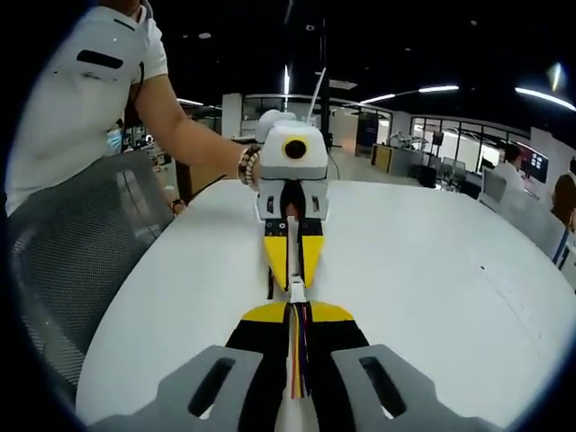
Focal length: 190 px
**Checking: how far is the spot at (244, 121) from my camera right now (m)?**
5.273m

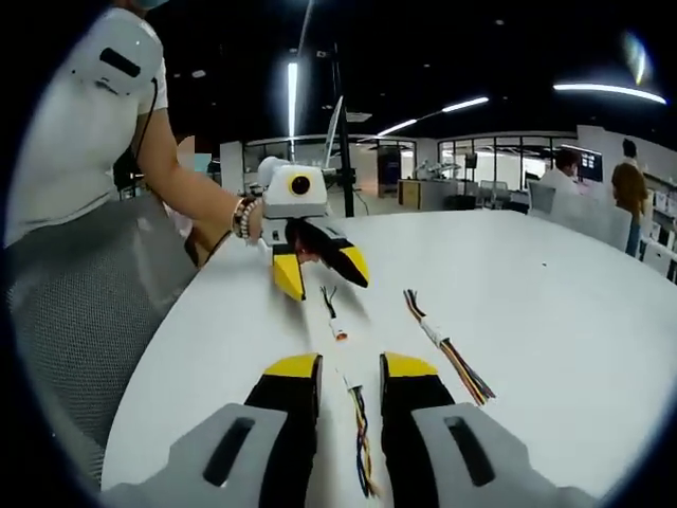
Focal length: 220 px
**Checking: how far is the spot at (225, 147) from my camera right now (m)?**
5.028m

